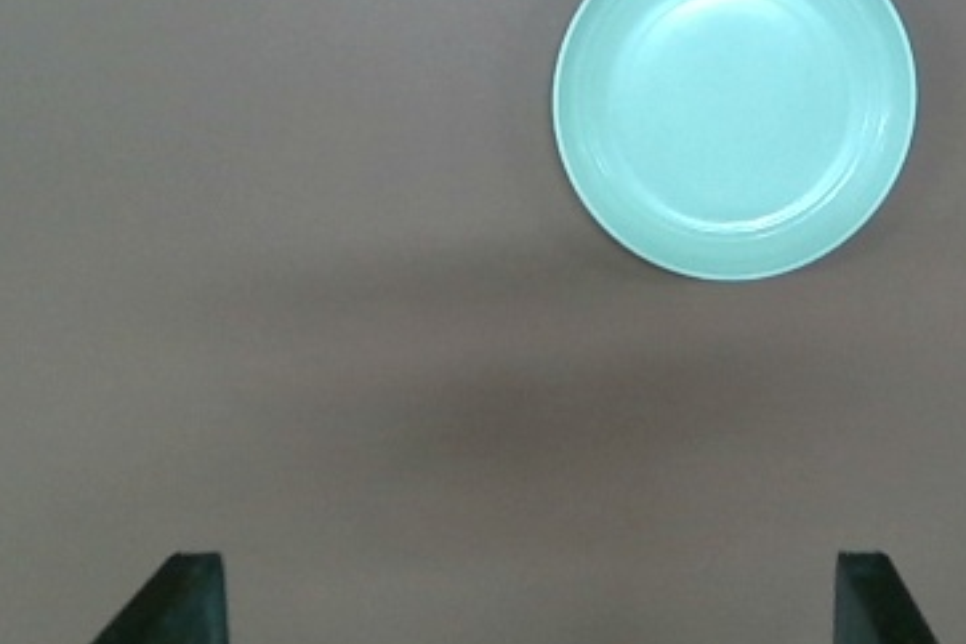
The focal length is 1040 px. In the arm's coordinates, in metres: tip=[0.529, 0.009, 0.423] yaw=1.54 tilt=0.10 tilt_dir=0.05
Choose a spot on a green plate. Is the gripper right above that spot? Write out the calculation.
Green plate: pixel (735, 99)
Spot straight below the gripper: (573, 158)
Gap right in the picture ~ 0.091 m
Gap up in the picture ~ 0.028 m
Picture right, in the arm's axes = (cos(yaw), sin(yaw)) = (cos(1.54), sin(1.54)) = (0.031, 1.000)
Picture up, in the arm's axes = (-sin(yaw), cos(yaw)) = (-1.000, 0.031)
Move = gap right * picture right + gap up * picture up = 0.091 * (0.031, 1.000) + 0.028 * (-1.000, 0.031) = (-0.025, 0.092) m
Target = tip + move = (0.529, 0.009) + (-0.025, 0.092) = (0.504, 0.101) m
Distance to move = sqrt((-0.025)**2 + 0.092**2) = 0.095 m
Lined up (within 0.02 m)? 0.095 >= 0.02, so no
